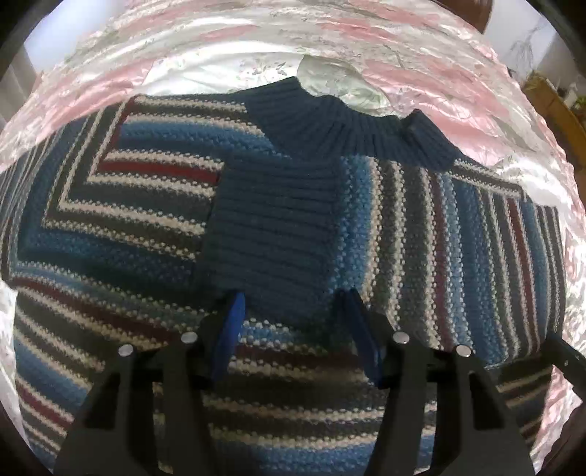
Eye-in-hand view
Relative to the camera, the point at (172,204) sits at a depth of 12 cm.
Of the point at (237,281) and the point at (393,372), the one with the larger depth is the point at (237,281).
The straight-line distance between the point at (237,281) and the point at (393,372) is 8 cm.
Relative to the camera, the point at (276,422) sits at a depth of 8 cm.
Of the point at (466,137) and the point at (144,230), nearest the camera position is the point at (144,230).
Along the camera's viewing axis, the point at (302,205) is 13 cm out.
